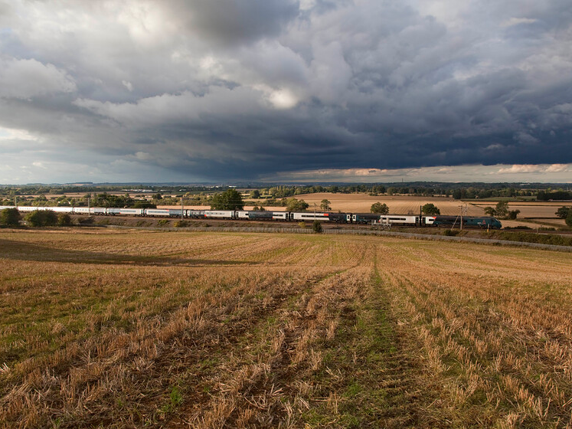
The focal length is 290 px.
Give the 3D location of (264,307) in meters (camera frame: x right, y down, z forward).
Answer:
(-0.80, 3.41, 10.62)

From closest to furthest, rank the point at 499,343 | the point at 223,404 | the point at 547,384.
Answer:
1. the point at 223,404
2. the point at 547,384
3. the point at 499,343

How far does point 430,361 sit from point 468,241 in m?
61.2

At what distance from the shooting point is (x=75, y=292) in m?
11.9

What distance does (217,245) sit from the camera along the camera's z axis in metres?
45.3

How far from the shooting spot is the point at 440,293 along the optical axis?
13.9 m

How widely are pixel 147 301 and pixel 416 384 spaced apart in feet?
30.0

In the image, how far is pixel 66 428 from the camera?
4.29 m

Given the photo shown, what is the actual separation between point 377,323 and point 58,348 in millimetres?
8656

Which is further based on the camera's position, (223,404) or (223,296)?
(223,296)

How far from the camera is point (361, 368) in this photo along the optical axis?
6.40 m

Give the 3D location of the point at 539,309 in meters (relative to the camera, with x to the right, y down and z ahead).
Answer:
(9.25, 3.48, 11.07)

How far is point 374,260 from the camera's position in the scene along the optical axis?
36133mm

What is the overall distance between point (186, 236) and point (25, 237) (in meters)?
26.6

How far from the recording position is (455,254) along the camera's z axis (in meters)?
42.0

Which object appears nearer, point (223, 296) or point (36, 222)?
point (223, 296)

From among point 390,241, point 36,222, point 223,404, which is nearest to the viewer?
point 223,404

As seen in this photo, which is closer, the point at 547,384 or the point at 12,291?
the point at 547,384

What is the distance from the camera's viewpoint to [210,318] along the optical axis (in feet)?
29.9

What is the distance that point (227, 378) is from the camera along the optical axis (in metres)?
5.81

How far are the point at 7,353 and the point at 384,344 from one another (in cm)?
904

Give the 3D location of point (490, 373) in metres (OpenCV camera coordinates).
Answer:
(4.30, 3.36, 6.34)

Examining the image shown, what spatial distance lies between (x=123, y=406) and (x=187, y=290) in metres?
8.04
